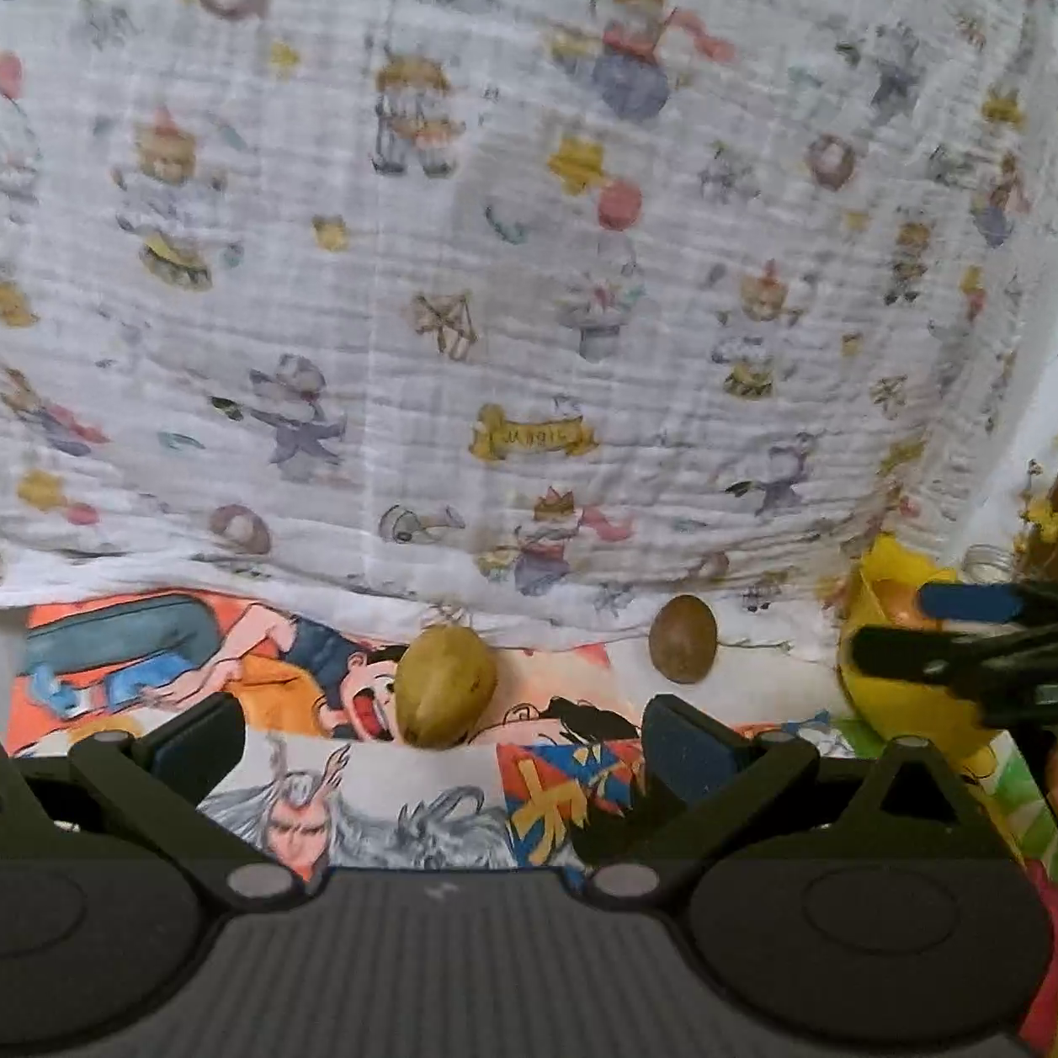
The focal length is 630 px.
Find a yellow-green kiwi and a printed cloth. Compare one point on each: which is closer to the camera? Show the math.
Yellow-green kiwi: at (444, 672), depth ≈ 32.5 cm
Printed cloth: at (556, 300), depth ≈ 28.6 cm
Comparison: 28.6 < 32.5
Closer to the camera: printed cloth
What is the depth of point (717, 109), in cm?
23.2
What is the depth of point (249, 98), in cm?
21.3
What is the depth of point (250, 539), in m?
0.35
